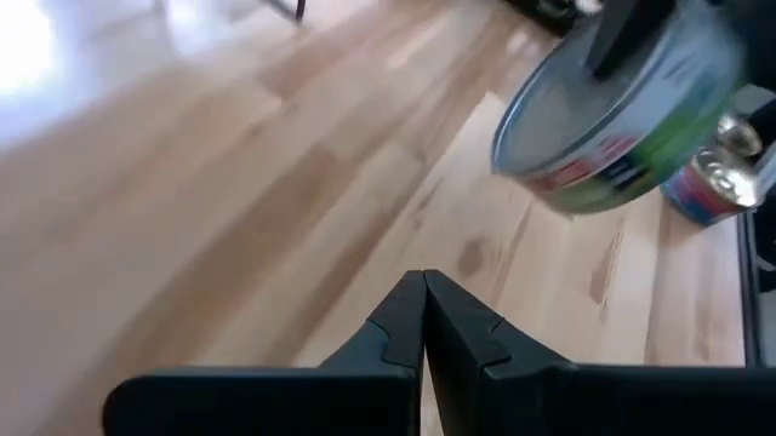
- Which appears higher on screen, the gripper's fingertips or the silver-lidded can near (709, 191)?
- The silver-lidded can near (709, 191) is higher in the image.
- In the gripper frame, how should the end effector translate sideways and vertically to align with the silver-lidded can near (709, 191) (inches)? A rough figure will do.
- It's 12 inches right and 2 inches down.
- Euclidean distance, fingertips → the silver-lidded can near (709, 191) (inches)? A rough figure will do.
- It's 16 inches.
